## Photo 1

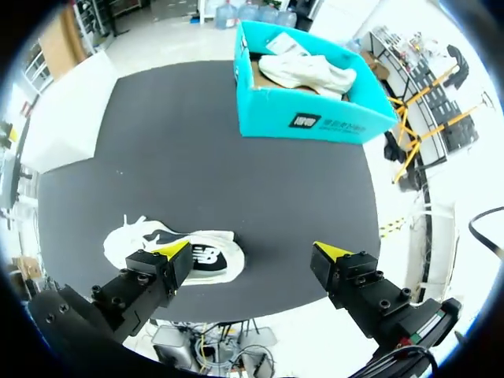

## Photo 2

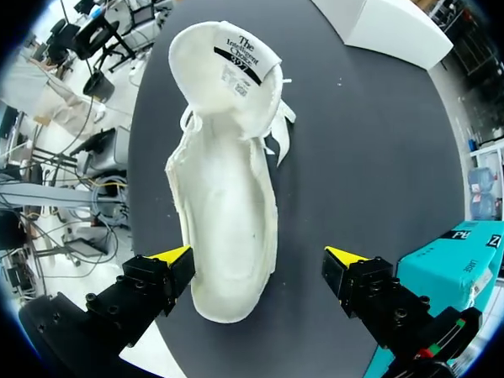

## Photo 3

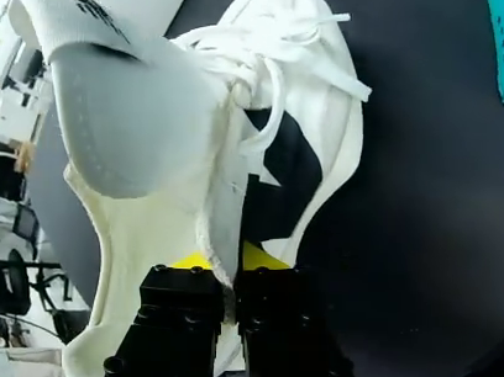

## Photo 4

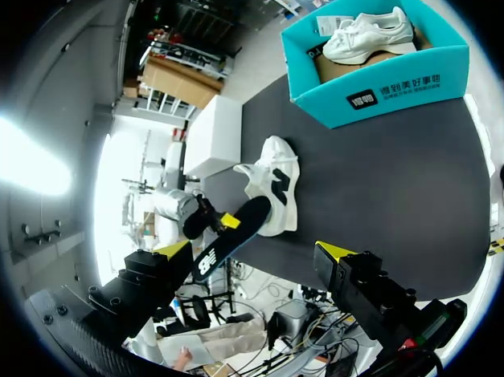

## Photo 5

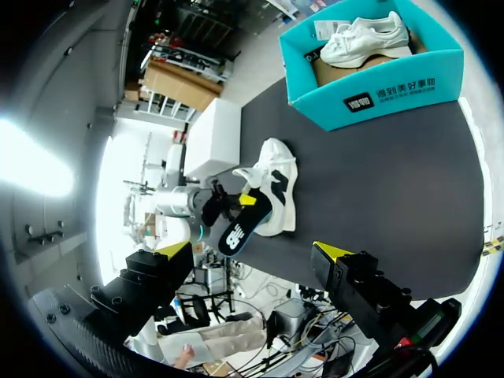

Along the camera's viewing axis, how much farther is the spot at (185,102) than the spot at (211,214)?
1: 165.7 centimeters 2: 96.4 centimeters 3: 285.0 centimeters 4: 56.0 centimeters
3: 285.0 centimeters
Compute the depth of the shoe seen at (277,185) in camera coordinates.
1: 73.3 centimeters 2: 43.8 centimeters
2: 43.8 centimeters
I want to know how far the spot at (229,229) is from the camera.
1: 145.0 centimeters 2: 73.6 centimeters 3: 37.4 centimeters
3: 37.4 centimeters
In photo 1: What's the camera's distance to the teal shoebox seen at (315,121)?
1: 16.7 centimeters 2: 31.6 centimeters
2: 31.6 centimeters
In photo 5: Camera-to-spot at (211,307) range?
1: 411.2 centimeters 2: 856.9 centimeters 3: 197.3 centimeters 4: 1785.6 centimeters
3: 197.3 centimeters
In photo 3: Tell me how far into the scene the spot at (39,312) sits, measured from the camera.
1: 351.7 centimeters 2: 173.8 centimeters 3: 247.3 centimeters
2: 173.8 centimeters
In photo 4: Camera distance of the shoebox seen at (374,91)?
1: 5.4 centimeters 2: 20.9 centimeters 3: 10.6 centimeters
2: 20.9 centimeters
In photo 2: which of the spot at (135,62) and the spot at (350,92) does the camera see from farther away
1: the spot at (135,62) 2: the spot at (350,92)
1: the spot at (135,62)
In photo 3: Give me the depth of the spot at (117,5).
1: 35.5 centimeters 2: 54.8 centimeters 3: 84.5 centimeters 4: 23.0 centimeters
4: 23.0 centimeters
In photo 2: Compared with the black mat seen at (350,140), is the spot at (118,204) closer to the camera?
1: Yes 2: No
2: No
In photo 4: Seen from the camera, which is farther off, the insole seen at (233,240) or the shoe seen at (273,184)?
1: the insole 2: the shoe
2: the shoe
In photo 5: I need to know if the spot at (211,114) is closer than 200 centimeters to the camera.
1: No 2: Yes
2: Yes
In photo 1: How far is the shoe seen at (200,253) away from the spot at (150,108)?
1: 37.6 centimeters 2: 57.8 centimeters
1: 37.6 centimeters
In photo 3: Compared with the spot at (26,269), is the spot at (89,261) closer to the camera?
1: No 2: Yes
2: Yes
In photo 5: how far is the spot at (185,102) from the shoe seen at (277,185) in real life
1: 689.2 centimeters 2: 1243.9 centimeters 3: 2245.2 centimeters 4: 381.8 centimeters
4: 381.8 centimeters
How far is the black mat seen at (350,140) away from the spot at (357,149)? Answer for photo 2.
1.6 centimeters
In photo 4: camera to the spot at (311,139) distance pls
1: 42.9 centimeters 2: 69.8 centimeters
1: 42.9 centimeters
